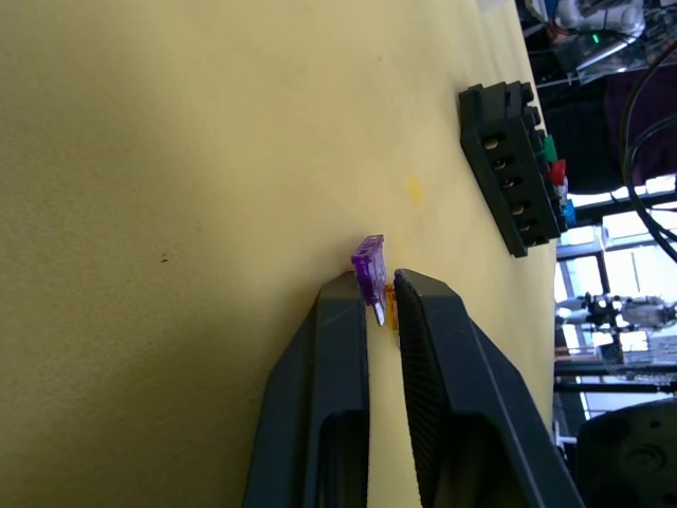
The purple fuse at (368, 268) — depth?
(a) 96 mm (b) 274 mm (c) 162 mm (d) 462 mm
a
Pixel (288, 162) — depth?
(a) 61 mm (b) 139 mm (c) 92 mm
c
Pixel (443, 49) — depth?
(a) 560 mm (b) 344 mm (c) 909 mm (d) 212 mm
d
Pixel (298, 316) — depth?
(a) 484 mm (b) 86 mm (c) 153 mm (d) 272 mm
b
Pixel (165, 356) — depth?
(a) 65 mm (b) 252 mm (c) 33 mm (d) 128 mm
a
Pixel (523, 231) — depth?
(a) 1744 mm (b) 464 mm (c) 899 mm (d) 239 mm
d
